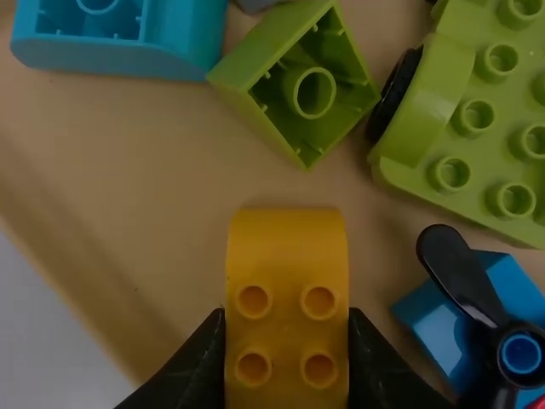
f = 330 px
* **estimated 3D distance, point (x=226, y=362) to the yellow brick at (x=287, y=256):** 3.0 cm.
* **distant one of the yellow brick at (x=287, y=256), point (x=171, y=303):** Point (x=171, y=303).
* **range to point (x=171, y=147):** 11.0 cm.
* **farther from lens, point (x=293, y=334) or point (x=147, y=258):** Point (x=147, y=258).
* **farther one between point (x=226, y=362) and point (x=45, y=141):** Point (x=45, y=141).
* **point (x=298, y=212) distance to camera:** 9.3 cm.
